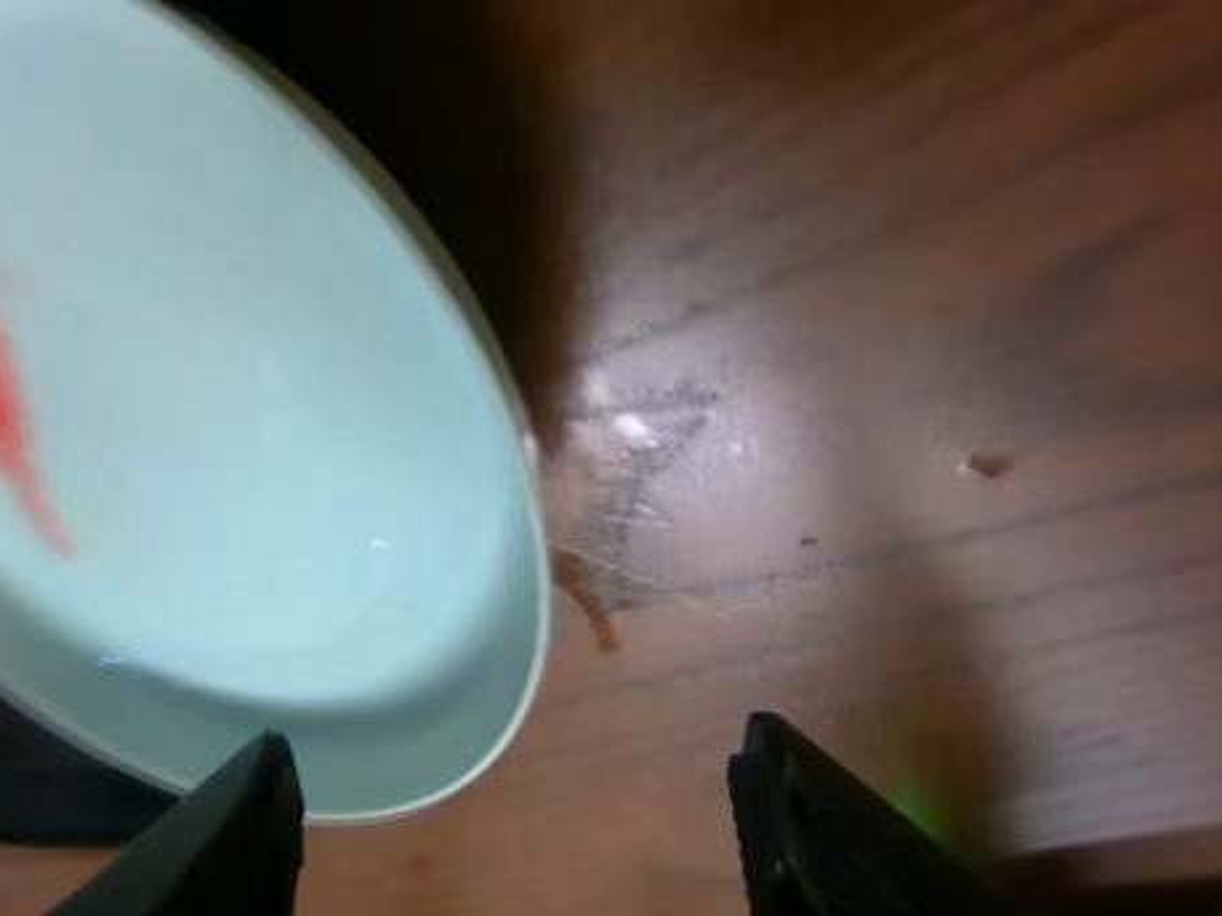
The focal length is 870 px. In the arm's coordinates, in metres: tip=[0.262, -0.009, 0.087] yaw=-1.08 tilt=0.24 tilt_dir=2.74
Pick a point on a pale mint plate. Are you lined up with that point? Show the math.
Pale mint plate: at (91, 323)
Spot straight below the gripper: (587, 388)
Gap right in the image ~ -0.104 m
Gap up in the image ~ 0.009 m
Image right, in the arm's axes = (cos(yaw), sin(yaw)) = (cos(-1.08), sin(-1.08)) = (0.471, -0.882)
Image up, in the arm's axes = (-sin(yaw), cos(yaw)) = (0.882, 0.471)
Move = gap right * image right + gap up * image up = -0.104 * (0.471, -0.882) + 0.009 * (0.882, 0.471) = (-0.041, 0.096) m
Target = tip + move = (0.262, -0.009) + (-0.041, 0.096) = (0.221, 0.087) m
Length of the move = sqrt((-0.041)**2 + 0.096**2) = 0.104 m
Lined up (within 0.02 m)? 0.104 >= 0.02, so no
